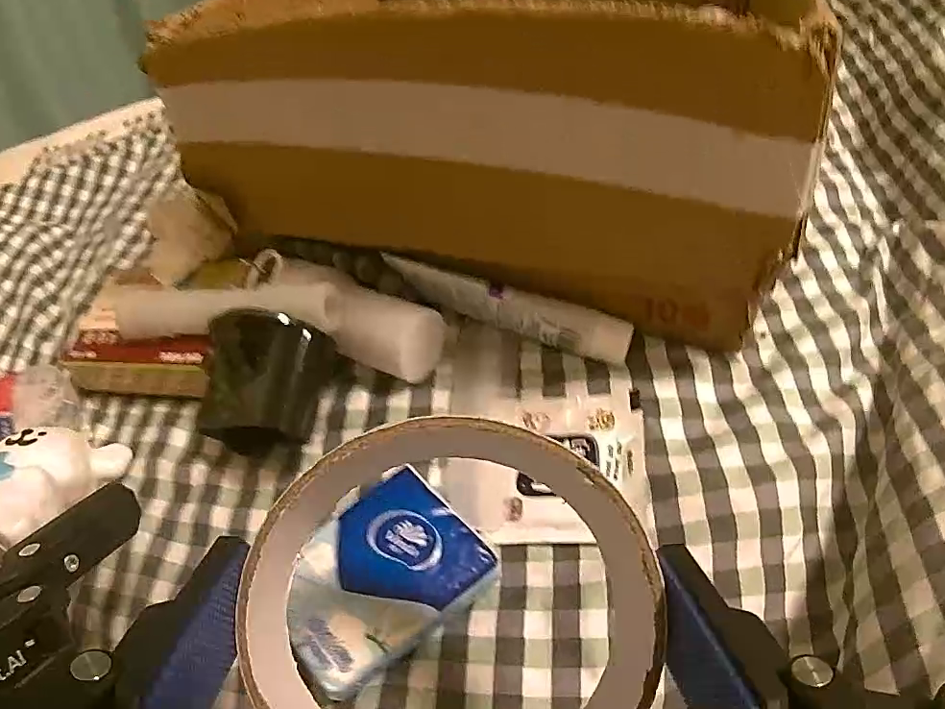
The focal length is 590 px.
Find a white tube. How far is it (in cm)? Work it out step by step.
Pixel: (568, 327)
Edge pixels: (404, 277), (628, 345)
Size in pixels = sqrt((628 - 404)**2 + (345 - 277)**2) = 234 px
Actual size ~ 10.2 cm
Distance from the camera = focal length * actual size / size in pixels = 590 * 10.2 / 234 = 25.7 cm
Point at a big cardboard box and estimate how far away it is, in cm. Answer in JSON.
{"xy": [584, 110], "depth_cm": 17.4}
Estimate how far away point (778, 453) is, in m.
0.20
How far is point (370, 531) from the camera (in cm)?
19.9
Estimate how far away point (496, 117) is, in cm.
18.6
